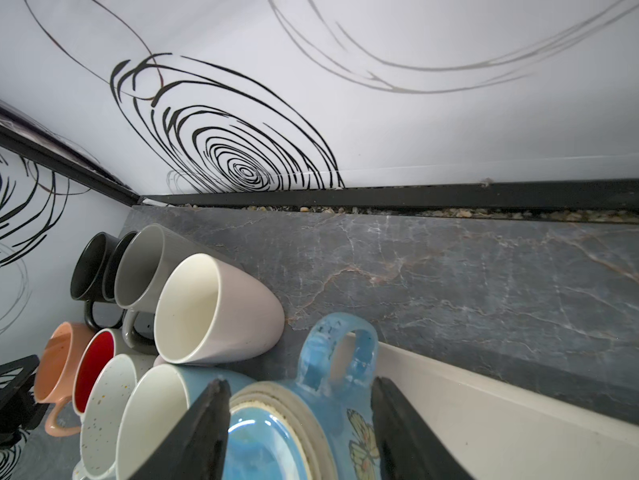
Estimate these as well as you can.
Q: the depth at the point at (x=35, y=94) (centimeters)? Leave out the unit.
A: 36.3
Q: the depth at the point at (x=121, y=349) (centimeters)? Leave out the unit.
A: 26.7
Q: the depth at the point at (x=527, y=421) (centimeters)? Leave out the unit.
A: 16.8
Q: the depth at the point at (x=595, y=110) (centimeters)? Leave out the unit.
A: 17.1
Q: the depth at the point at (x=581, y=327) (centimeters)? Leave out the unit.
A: 17.5
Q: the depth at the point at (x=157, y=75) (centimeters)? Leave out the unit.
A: 25.7
